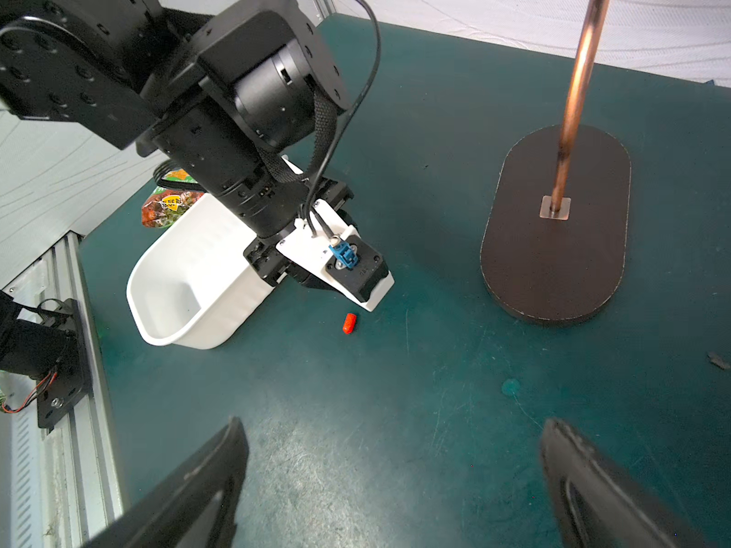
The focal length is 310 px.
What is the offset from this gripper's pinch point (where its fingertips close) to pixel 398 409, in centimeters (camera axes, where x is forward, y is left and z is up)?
(19.3, -2.5, -6.9)

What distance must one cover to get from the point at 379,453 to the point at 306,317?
163 millimetres

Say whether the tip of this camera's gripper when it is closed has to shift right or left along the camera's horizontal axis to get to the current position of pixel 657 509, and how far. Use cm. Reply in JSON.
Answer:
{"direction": "right", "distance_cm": 4.9}

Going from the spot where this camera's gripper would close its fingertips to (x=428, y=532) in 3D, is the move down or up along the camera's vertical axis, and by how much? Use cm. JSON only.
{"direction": "down", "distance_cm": 13.8}

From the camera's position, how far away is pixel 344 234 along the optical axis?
0.847ft

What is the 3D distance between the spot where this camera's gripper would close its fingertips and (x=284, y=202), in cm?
19.8

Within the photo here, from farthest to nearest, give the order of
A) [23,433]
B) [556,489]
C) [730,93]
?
[23,433], [730,93], [556,489]

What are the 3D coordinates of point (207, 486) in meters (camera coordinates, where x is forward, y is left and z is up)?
(0.081, 0.039, -0.049)

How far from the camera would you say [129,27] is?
0.535 ft

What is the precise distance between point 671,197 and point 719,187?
3.9 cm

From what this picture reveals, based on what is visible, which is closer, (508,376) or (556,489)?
(556,489)

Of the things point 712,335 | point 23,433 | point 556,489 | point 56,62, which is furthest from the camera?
point 23,433

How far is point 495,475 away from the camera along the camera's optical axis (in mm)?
240

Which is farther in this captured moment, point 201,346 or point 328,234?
point 201,346

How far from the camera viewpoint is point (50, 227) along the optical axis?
26.78 inches

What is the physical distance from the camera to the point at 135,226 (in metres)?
0.619

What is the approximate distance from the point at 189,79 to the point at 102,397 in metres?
0.437

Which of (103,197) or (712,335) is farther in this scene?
(103,197)

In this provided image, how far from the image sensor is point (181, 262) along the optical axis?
469mm

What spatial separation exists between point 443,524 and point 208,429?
259mm

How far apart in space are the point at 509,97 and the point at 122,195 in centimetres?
79.7

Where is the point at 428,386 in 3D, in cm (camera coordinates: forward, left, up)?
(28.8, -6.1, -9.8)

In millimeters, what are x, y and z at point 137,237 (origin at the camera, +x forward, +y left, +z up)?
(596, 416, 64)

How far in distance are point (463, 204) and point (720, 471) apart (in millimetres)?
294

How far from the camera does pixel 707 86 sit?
12.62 inches

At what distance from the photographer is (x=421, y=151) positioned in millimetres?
437

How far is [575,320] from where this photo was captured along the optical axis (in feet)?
0.839
